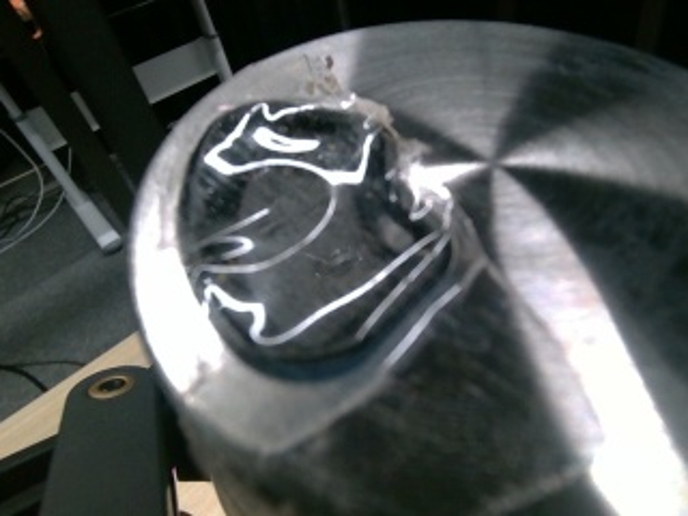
Prompt: distance the spot at pixel (69, 351) and the spot at pixel (16, 220)
a. 0.24 m
b. 0.86 m
c. 0.46 m
Response: b.

Prompt: Q: distance between the spot at pixel (1, 330) and the spot at pixel (99, 295)?
a. 0.21 m
b. 0.42 m
c. 0.29 m
Response: c.

Prompt: The spot at pixel (69, 351) — depth?
a. 0.63 m
b. 1.96 m
c. 0.92 m
d. 1.34 m
Response: d.

Prompt: What distance is there between the spot at pixel (18, 392) and the spot at pixel (48, 433)?
a. 1.13 m
b. 2.33 m
Response: a.

Prompt: which one is more distant the spot at pixel (18, 392) or the spot at pixel (48, 433)
a. the spot at pixel (18, 392)
b. the spot at pixel (48, 433)
Response: a.

